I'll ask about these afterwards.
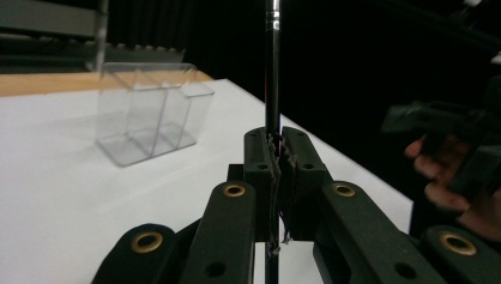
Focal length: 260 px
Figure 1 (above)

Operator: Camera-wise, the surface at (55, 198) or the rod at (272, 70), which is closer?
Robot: rod at (272, 70)
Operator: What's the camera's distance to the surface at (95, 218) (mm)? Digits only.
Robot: 236
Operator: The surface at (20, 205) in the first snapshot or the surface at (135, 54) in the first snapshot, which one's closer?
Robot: surface at (20, 205) in the first snapshot
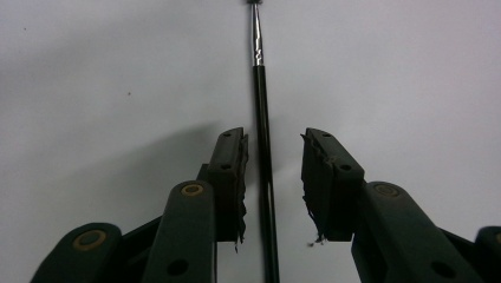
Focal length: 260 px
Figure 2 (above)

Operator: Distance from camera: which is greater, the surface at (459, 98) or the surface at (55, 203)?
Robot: surface at (459, 98)
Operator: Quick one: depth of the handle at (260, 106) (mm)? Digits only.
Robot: 123
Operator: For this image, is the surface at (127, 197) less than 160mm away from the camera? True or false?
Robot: True.
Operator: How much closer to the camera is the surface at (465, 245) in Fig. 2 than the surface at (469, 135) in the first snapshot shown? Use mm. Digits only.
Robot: 192
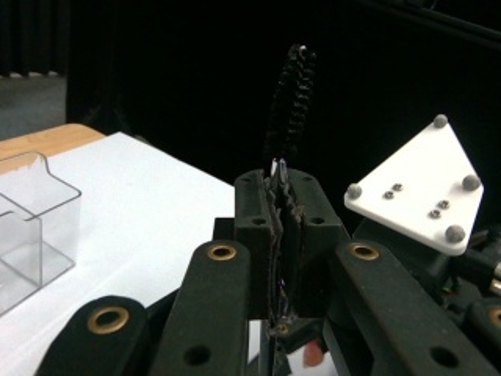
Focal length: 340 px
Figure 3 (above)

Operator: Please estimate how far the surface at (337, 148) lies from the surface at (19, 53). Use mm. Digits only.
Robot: 2068
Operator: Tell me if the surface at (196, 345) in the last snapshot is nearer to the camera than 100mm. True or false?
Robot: True.
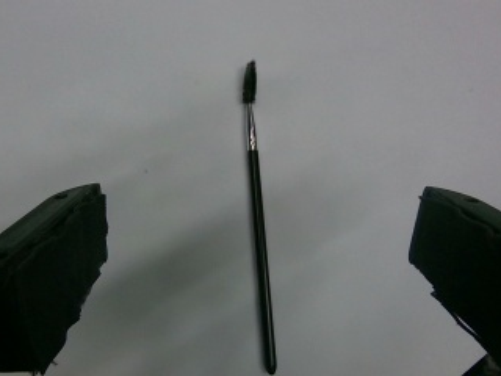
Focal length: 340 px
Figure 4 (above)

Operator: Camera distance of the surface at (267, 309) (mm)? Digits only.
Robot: 173
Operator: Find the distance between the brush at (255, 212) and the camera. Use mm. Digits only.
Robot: 186
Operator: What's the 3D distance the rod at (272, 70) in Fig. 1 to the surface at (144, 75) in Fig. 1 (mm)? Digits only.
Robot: 259
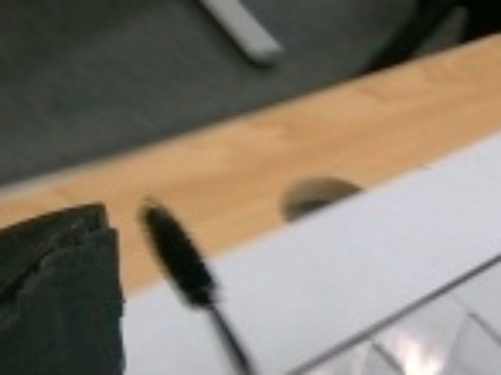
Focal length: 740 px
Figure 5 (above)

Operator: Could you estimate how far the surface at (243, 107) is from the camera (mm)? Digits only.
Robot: 1428
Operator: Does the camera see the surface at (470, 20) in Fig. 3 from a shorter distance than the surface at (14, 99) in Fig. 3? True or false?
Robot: True.
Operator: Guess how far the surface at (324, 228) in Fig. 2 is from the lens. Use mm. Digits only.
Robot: 78
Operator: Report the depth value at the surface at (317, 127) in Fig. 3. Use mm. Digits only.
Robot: 1143
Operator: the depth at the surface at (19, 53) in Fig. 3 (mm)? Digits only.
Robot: 2042
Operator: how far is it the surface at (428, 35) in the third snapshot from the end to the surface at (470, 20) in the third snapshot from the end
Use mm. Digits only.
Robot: 115
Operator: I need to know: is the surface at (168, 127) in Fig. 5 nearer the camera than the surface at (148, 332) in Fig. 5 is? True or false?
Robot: False.
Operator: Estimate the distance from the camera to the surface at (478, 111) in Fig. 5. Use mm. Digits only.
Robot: 458
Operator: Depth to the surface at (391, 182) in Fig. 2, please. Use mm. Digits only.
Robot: 138
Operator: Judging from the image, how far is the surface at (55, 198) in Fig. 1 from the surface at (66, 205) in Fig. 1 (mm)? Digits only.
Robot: 13
